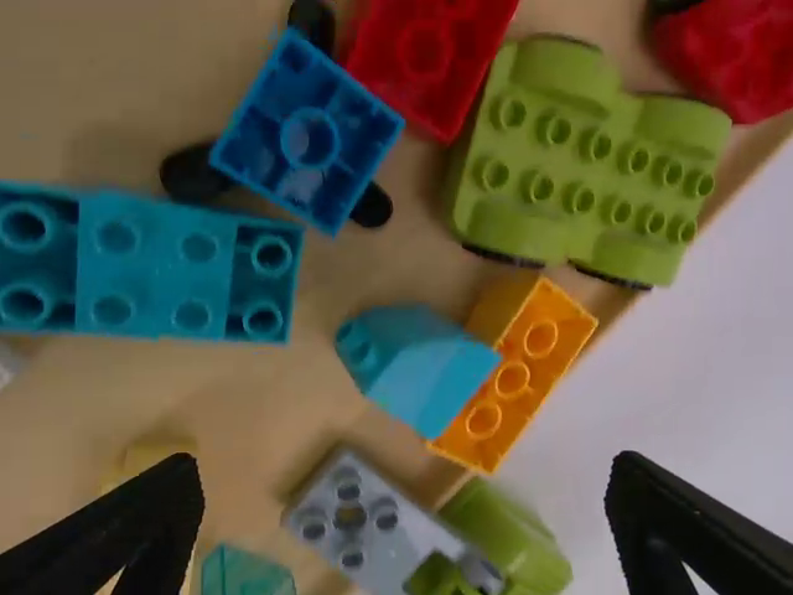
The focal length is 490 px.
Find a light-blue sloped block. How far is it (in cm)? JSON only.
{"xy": [421, 365], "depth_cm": 13.5}
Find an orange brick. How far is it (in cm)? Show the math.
Pixel: (533, 360)
Endpoints: (437, 454), (557, 285)
Span in the image = √((557 − 437)² + (454 − 285)²) = 207 px
Real span ≈ 6.6 cm
Distance = focal length × real span ÷ span in the image = 490 × 6.6 ÷ 207 = 15.6 cm
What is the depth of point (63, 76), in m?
0.113
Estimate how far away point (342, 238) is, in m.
0.148
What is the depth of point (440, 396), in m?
0.140
